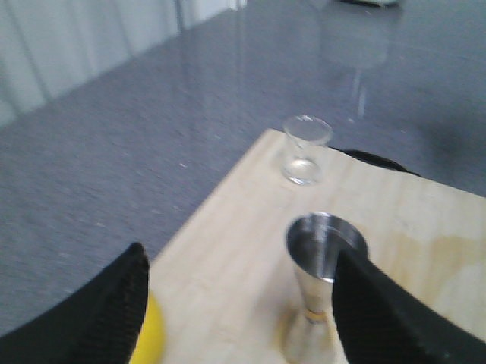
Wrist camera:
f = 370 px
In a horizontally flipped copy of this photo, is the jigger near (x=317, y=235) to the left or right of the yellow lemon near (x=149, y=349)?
Left

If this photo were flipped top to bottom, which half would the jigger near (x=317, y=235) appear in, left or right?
Right

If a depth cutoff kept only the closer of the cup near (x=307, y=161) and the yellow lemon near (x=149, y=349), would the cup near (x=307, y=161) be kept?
No

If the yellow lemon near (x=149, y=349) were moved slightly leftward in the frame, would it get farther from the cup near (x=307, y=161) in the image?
Yes

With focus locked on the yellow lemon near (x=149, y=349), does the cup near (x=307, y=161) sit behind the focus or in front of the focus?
Behind the focus

